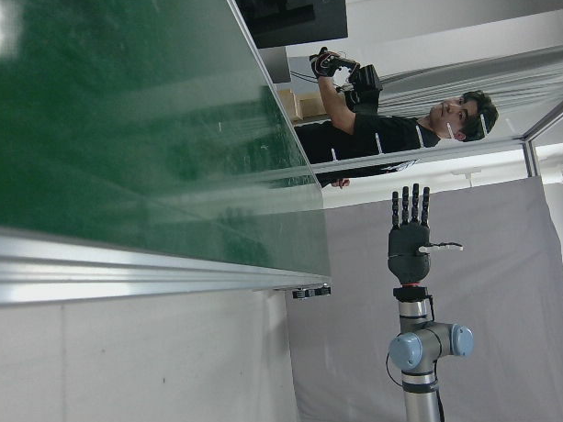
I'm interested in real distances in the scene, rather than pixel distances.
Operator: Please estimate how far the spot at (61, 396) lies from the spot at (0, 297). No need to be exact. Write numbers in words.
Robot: twelve inches
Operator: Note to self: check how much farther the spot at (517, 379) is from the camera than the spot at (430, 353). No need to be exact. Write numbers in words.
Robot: fifteen inches
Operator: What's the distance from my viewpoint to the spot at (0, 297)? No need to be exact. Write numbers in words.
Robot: six inches
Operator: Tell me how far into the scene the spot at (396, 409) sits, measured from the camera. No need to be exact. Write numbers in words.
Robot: fifty-two inches
